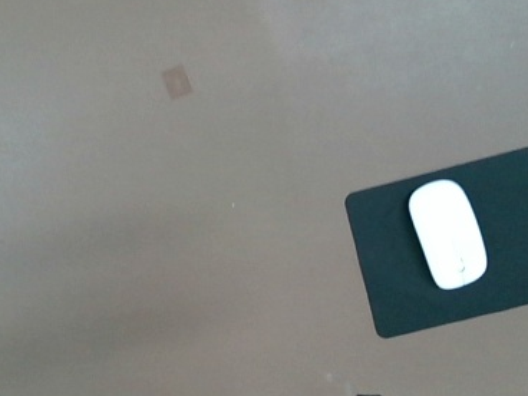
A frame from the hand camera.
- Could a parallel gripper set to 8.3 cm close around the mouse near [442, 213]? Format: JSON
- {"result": true}
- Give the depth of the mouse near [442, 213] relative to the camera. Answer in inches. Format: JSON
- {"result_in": 21.7}
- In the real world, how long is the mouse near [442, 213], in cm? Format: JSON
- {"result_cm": 11.0}
